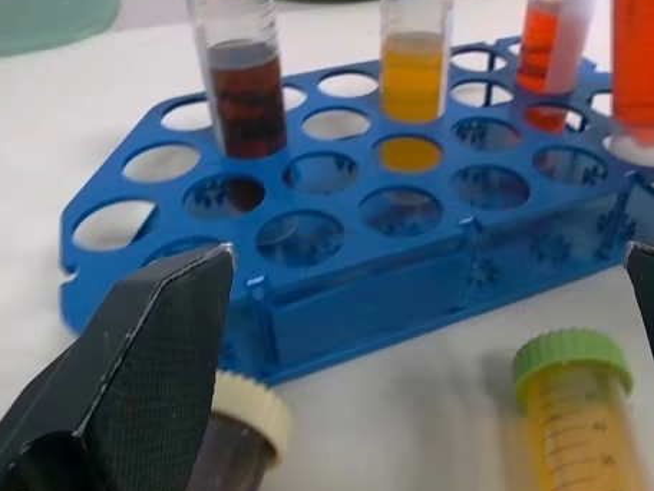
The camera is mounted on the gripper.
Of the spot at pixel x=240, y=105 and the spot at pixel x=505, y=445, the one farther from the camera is the spot at pixel x=240, y=105.
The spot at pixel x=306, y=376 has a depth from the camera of 19.7 cm.
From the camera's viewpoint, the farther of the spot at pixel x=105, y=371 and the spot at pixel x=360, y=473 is the spot at pixel x=360, y=473.
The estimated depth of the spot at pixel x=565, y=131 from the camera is 23.8 cm.
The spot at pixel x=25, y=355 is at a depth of 20.8 cm.
